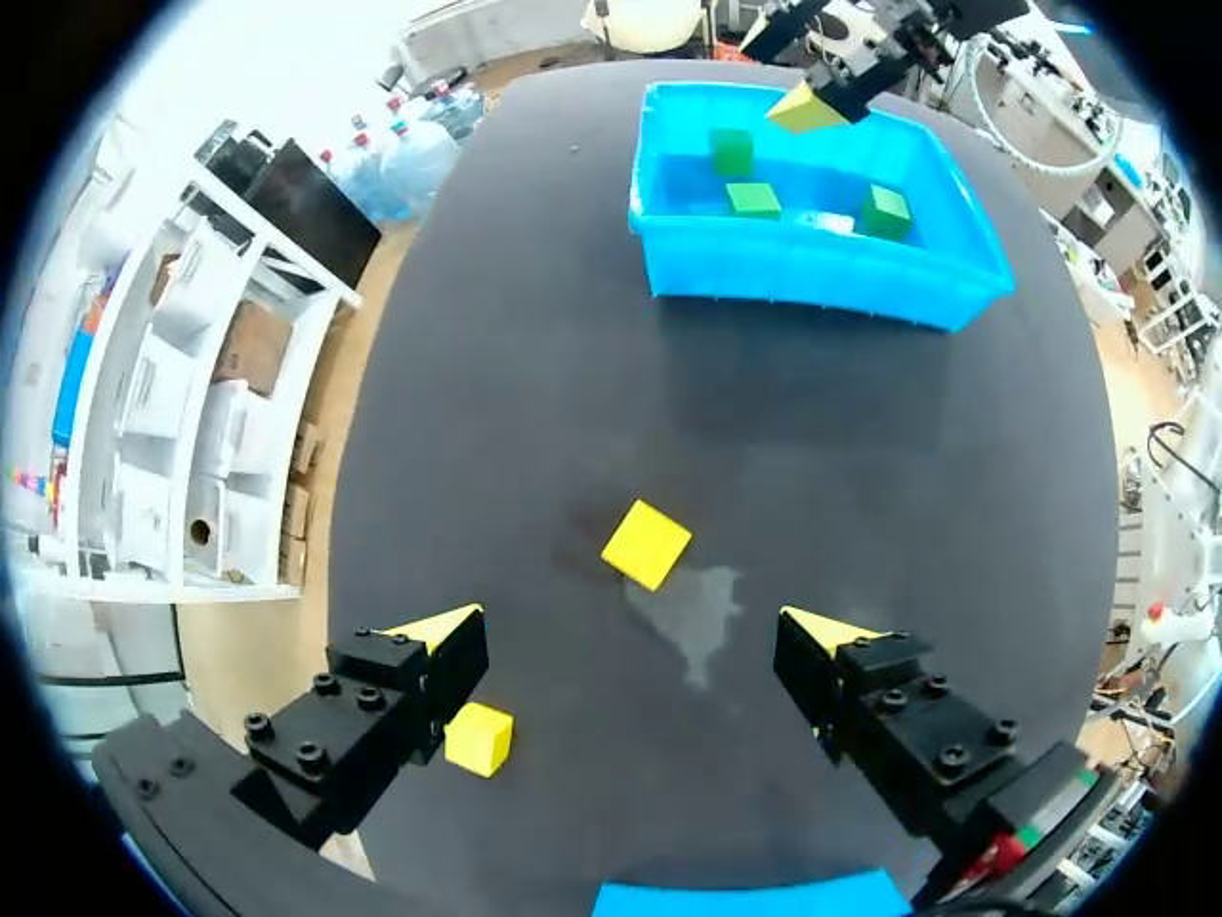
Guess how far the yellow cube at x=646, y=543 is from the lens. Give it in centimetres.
approximately 18.0 cm
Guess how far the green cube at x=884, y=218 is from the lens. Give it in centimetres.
approximately 19.7 cm
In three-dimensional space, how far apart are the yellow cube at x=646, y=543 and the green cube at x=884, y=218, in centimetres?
approximately 26.7 cm
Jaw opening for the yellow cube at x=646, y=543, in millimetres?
approximately 30 mm
